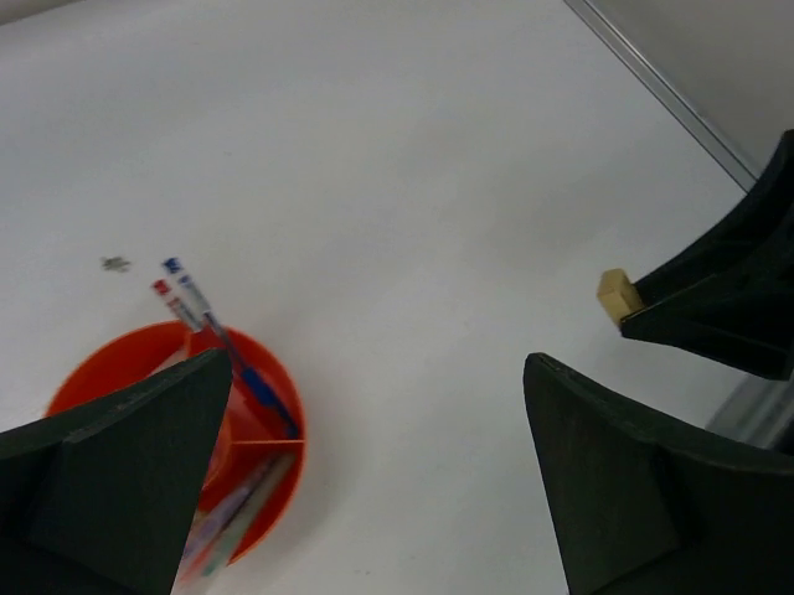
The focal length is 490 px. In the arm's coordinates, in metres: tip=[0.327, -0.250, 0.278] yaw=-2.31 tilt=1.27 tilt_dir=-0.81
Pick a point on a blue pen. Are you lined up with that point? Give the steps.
Blue pen: pixel (261, 389)
Where the gripper would land, going straight down: (310, 444)
Error right in the picture: about -0.039 m
Error up in the picture: about 0.025 m
Picture right, in the arm's axes = (cos(yaw), sin(yaw)) = (cos(-2.31), sin(-2.31)) = (-0.674, -0.739)
Picture up, in the arm's axes = (-sin(yaw), cos(yaw)) = (0.739, -0.674)
Move = error right * picture right + error up * picture up = -0.039 * (-0.674, -0.739) + 0.025 * (0.739, -0.674) = (0.045, 0.012) m
Target = tip + move = (0.327, -0.250) + (0.045, 0.012) = (0.372, -0.238) m
Distance to move = sqrt(0.045^2 + 0.012^2) = 0.047 m
Lined up (within 0.02 m)? 0.047 >= 0.02, so no
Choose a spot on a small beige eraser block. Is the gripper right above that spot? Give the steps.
Small beige eraser block: pixel (618, 296)
Where the gripper would land, going straight down: (310, 444)
Error right in the picture: about 0.149 m
Error up in the picture: about 0.064 m
Picture right, in the arm's axes = (cos(yaw), sin(yaw)) = (cos(-2.31), sin(-2.31)) = (-0.674, -0.739)
Picture up, in the arm's axes = (-sin(yaw), cos(yaw)) = (0.739, -0.674)
Move = error right * picture right + error up * picture up = 0.149 * (-0.674, -0.739) + 0.064 * (0.739, -0.674) = (-0.053, -0.153) m
Target = tip + move = (0.327, -0.250) + (-0.053, -0.153) = (0.274, -0.403) m
Distance to move = sqrt((-0.053)^2 + (-0.153)^2) = 0.162 m
Lined up (within 0.02 m)? 0.162 >= 0.02, so no
